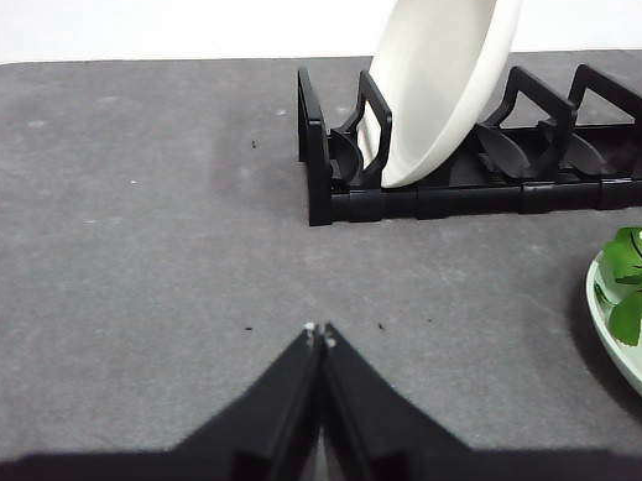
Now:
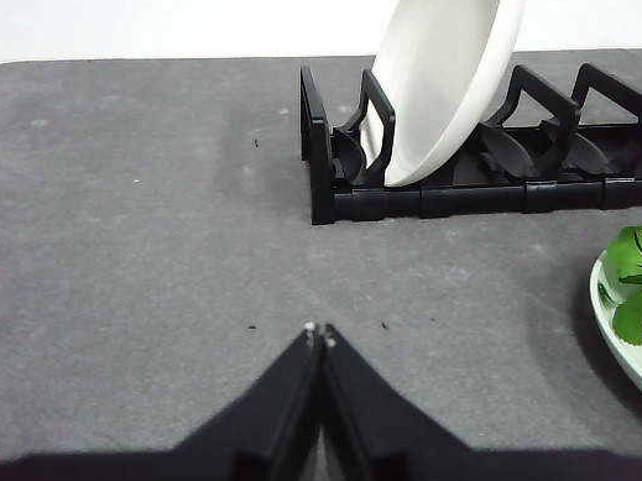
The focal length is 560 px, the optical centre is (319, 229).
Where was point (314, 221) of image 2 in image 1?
[311, 223]
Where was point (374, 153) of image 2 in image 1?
[371, 154]
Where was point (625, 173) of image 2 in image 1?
[622, 174]
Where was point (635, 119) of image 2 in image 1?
[631, 119]
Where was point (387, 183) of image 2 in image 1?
[384, 184]
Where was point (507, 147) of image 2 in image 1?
[505, 148]
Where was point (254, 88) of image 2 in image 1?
[251, 89]
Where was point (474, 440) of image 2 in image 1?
[471, 441]
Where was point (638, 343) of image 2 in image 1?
[635, 343]
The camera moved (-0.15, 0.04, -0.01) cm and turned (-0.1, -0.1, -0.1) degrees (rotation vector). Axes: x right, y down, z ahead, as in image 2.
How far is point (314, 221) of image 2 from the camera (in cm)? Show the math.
In image 1: (311, 223)
Lens distortion: small
With the camera's turn undone = (311, 223) rotated by (0.1, 0.1, 0.1) degrees = (312, 222)
Disparity in x = 312 - 314 = -2 px, too small to triangulate
Estimated depth: about 40.0 cm
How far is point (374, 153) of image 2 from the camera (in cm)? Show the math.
In image 1: (371, 154)
Lens distortion: small
With the camera's turn undone = (371, 154) rotated by (0.1, 0.1, 0.1) degrees = (372, 153)
Disparity in x = 372 - 374 = -2 px, too small to triangulate
Estimated depth: about 43.8 cm
